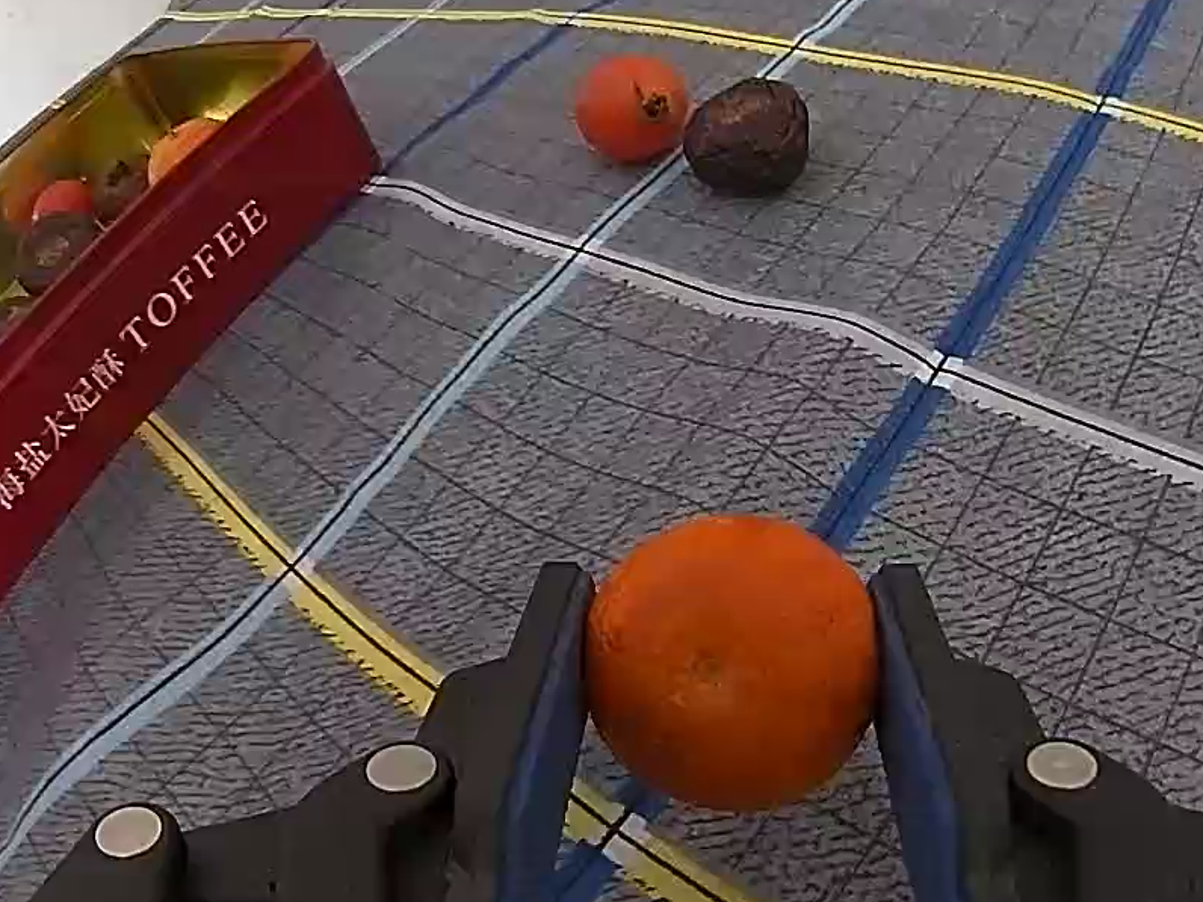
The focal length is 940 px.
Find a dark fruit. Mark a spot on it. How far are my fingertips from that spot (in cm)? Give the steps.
Where the fingertips would meet: at (735, 612), depth: about 12.9 cm
Dark fruit: at (745, 141), depth: about 23.2 cm
Ahead = object depth - fingertip depth = 23.2 - 12.9 = 10.3 cm
Right of the fingertips: about 0.4 cm
Down from the fingertips: about -9.1 cm
Straight-line distance = sqrt(ahead^2 + right^2 + down^2) = sqrt(10.3^2 + 0.4^2 + (-9.1)^2) = 13.7 cm
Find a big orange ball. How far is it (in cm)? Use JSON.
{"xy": [729, 651], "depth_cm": 10.3}
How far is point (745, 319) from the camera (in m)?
0.211
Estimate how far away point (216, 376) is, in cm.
24.2
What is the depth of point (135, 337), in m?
0.231
